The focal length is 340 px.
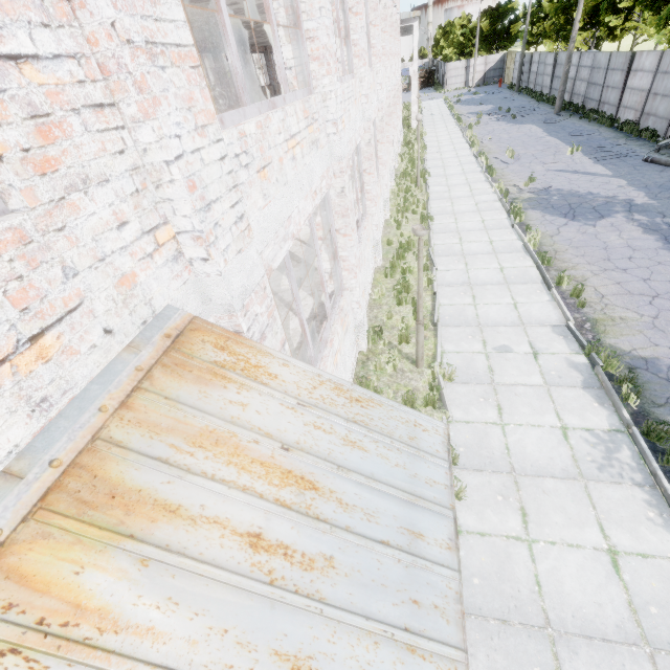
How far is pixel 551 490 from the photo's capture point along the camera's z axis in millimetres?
5273

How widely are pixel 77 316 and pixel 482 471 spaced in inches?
238

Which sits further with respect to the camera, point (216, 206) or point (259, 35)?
point (259, 35)

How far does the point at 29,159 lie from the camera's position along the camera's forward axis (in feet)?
4.25

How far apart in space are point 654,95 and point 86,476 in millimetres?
29453

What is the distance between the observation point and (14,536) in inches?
43.6

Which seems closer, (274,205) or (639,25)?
(274,205)

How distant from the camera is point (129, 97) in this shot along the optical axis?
1632 mm

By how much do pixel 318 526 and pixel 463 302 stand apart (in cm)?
898

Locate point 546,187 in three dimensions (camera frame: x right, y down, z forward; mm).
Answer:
(9556, -6631, 15102)

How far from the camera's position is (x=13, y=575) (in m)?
1.05

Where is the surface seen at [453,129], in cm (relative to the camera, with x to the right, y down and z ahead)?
(1035, -1792, 2919)

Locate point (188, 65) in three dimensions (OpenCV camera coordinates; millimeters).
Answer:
(-826, -1525, 1896)

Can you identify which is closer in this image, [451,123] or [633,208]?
[633,208]

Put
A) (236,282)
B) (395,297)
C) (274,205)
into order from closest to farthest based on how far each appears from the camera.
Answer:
1. (236,282)
2. (274,205)
3. (395,297)

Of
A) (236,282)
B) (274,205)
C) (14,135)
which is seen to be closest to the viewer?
(14,135)

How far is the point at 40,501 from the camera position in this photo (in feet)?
3.91

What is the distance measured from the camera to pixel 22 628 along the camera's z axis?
987 millimetres

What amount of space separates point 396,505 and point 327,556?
0.45 meters

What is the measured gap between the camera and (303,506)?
5.01ft

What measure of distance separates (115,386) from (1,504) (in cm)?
55

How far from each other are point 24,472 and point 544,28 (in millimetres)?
57599

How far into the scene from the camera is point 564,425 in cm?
609
